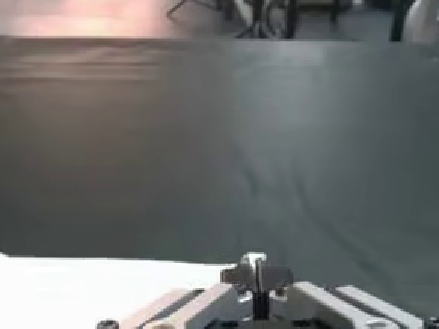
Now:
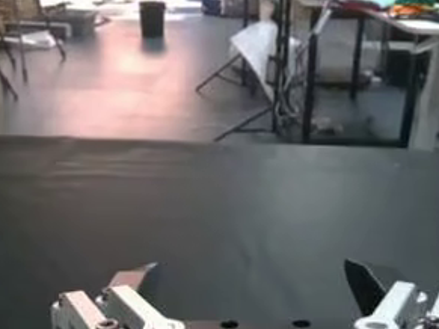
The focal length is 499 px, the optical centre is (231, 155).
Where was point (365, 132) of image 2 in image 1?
hidden
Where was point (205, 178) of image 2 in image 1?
[189, 80]
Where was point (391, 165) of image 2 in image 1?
[427, 61]
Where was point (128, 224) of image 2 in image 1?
[84, 139]
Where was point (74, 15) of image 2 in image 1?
out of view
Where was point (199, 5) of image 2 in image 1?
out of view
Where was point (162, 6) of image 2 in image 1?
out of view
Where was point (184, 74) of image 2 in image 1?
out of view
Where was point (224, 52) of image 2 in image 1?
out of view
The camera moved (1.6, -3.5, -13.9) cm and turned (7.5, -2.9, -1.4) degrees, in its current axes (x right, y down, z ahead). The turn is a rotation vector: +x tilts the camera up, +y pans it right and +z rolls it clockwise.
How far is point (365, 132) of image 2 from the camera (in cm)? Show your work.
Match in image 1: hidden, so can't triangulate
Depth ≈ 283.6 cm
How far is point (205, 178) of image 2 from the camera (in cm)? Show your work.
Match in image 1: (189, 80)
Lens distortion: small
With the camera's turn undone = (189, 80) rotated by (-7.5, 2.9, 1.4) degrees = (216, 145)
Shift in y = 145 - 178 = -33 px
Pixels from centre = 145 - 155 = -10 px
Depth = (focal length · move down - pixels from centre · move ahead) / shift = (499 · (-3.5) - (-10) · (-13.9)) / (-33) = (-1746.5 - 139) / (-33) = -1885.5 / (-33) = 57.1 cm
